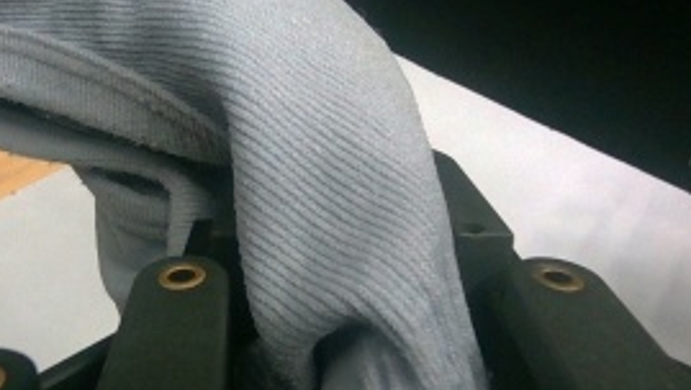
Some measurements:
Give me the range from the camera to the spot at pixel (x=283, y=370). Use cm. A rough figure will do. 7 cm
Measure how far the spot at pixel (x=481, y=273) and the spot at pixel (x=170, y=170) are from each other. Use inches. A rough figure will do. 2 in
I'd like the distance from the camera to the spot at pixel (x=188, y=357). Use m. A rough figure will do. 0.06 m
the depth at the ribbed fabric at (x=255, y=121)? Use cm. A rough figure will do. 7 cm
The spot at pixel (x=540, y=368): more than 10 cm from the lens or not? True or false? false
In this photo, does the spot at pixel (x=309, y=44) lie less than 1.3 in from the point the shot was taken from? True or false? false
